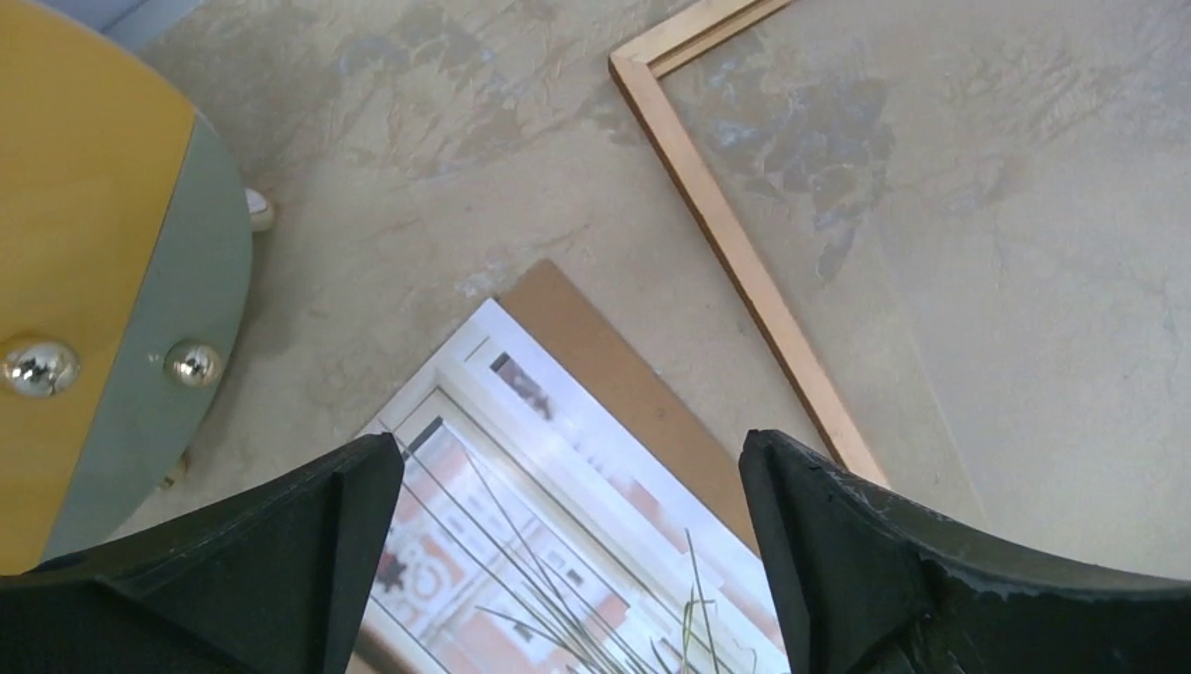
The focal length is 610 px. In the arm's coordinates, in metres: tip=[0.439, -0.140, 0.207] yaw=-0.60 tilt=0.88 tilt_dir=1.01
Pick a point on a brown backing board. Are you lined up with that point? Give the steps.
Brown backing board: at (632, 379)
Where the gripper would land if it went straight down: (605, 404)
Offset right in the picture ≈ 0.015 m
Offset up in the picture ≈ 0.014 m
Picture right, in the arm's axes = (cos(yaw), sin(yaw)) = (cos(-0.60), sin(-0.60)) = (0.825, -0.565)
Picture up, in the arm's axes = (-sin(yaw), cos(yaw)) = (0.565, 0.825)
Move = offset right × picture right + offset up × picture up = 0.015 × (0.825, -0.565) + 0.014 × (0.565, 0.825) = (0.020, 0.003) m
New position = tip + move = (0.439, -0.140) + (0.020, 0.003) = (0.459, -0.137) m
Distance to move = √(0.020² + 0.003²) = 0.02022 m
Lined up (within 0.02 m)? 0.02022 ≥ 0.02, so no
